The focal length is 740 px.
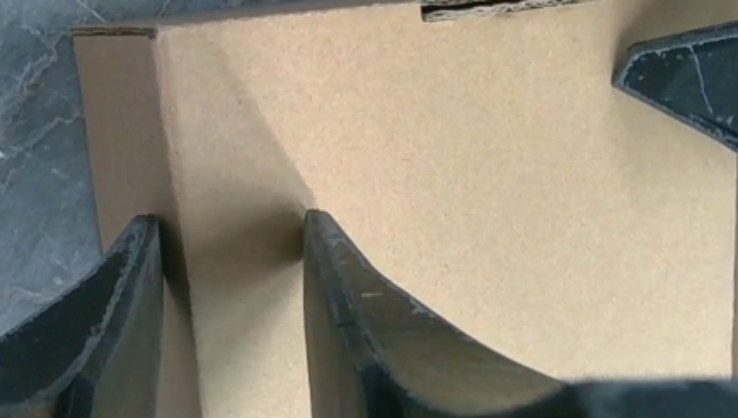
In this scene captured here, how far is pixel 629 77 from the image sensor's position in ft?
0.650

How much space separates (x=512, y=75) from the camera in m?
0.178

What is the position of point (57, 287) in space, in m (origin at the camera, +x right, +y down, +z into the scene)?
(-0.079, 0.020, 0.180)

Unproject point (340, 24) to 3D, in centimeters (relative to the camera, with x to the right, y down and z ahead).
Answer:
(-0.6, -3.6, 14.4)

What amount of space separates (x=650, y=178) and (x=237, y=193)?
0.420ft

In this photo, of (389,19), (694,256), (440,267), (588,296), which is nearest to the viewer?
(389,19)

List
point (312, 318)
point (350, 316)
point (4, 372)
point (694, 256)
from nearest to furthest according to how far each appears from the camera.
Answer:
point (4, 372), point (350, 316), point (312, 318), point (694, 256)

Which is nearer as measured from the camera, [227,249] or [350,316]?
[350,316]

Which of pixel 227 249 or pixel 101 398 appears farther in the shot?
pixel 227 249

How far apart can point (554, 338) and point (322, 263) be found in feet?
0.351

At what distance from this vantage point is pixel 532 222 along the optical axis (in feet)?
0.625

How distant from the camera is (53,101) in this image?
17.0 centimetres

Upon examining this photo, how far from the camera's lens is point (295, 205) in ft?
0.480

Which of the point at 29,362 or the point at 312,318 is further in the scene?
the point at 312,318

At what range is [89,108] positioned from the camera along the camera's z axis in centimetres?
16.5

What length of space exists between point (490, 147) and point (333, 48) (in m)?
0.051

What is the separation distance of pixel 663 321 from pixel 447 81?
11.0 centimetres

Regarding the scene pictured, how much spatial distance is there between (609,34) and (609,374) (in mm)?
92

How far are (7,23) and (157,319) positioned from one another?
95 mm

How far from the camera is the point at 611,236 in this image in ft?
0.690

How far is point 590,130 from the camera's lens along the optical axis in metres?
0.198

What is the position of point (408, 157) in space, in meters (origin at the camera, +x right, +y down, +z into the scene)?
(0.008, -0.011, 0.163)

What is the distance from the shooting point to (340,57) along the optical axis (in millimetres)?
146
